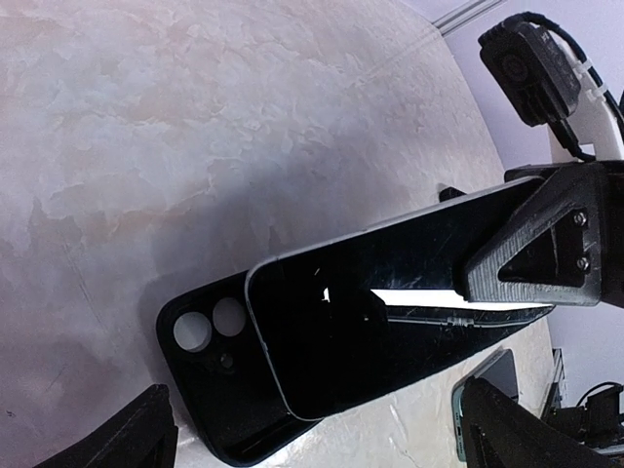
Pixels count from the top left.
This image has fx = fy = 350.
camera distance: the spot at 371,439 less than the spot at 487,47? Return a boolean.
False
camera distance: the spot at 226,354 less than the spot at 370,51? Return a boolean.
True
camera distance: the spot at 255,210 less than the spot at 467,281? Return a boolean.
False
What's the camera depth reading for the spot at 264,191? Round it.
18cm.
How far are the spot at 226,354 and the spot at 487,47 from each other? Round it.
18cm.
